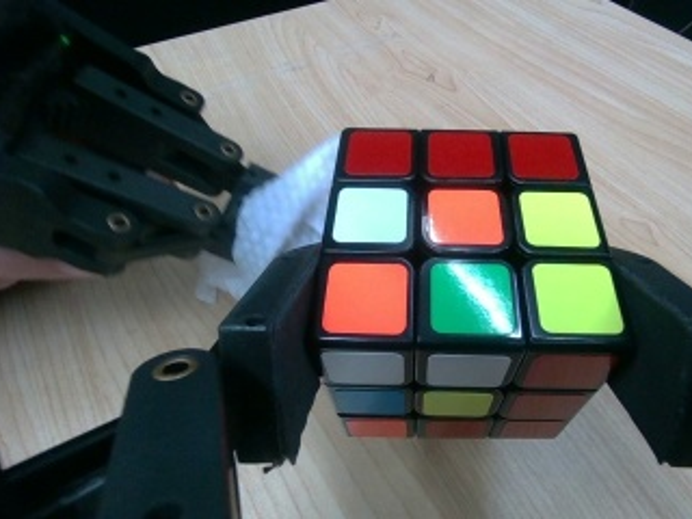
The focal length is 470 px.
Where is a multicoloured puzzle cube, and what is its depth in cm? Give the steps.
Position in the image: (472, 329)
Opposite edges: (318, 284), (613, 284)
Size in the image = 613 - 318 = 295 px
Real size ~ 5.3 cm
Depth = focal length * real size / size in the image = 470 * 5.3 / 295 = 8.4 cm
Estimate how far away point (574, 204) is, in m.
0.094
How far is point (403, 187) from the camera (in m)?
0.095
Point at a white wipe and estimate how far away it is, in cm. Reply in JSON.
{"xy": [284, 208], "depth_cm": 14.6}
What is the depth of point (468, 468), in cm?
15.8
